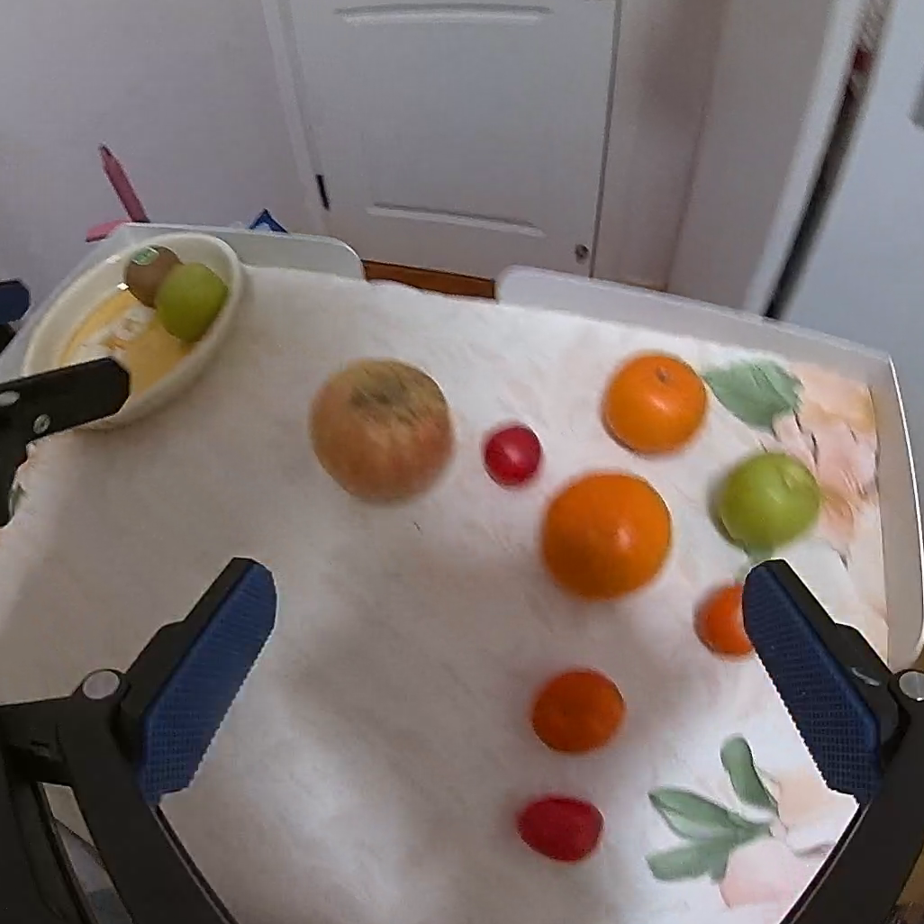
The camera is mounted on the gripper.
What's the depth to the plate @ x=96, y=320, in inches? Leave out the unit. 14.8
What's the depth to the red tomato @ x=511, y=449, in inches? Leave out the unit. 11.1
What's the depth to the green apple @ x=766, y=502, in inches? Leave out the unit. 9.5
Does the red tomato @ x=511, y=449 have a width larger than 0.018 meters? yes
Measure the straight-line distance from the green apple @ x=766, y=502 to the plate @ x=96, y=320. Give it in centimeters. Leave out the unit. 50.8
